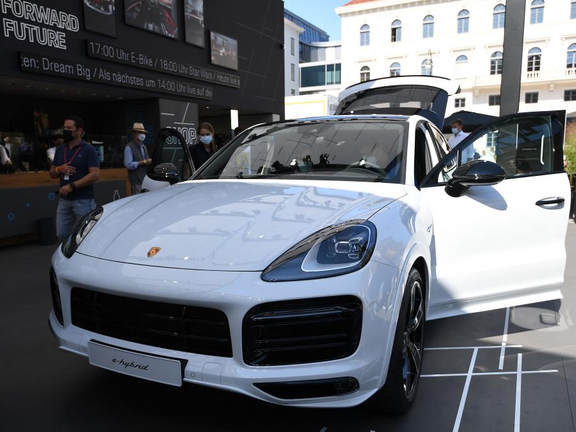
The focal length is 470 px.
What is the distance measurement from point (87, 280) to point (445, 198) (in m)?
1.94

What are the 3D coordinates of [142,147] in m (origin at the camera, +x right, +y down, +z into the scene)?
(-2.32, -1.09, 7.53)

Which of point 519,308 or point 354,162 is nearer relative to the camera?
point 354,162

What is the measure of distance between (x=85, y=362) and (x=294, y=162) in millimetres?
1841

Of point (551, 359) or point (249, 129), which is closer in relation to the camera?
point (551, 359)

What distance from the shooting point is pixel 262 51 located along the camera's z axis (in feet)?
54.5

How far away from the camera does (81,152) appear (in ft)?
15.3

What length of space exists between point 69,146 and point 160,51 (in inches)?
322

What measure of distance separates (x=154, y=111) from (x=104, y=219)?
414 inches

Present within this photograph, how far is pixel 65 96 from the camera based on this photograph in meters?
12.3

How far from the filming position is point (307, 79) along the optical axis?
206 feet

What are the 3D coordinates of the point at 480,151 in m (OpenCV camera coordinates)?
(2.72, -0.92, 6.65)

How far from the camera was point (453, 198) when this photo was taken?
2737 mm

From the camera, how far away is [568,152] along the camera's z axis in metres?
8.70

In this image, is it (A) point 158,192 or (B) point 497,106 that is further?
(B) point 497,106

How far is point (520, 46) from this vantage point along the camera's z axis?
9394mm

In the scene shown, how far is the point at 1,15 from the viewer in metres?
8.19

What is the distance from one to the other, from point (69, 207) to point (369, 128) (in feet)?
10.6

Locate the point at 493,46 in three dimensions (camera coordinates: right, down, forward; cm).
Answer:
(1772, -1462, 4043)

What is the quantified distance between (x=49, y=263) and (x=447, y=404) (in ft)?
17.9

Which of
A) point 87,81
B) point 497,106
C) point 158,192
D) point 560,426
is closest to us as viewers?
point 560,426

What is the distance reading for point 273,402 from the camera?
5.79 ft

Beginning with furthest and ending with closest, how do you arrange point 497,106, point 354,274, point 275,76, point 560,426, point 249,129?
point 497,106 > point 275,76 > point 249,129 > point 560,426 > point 354,274
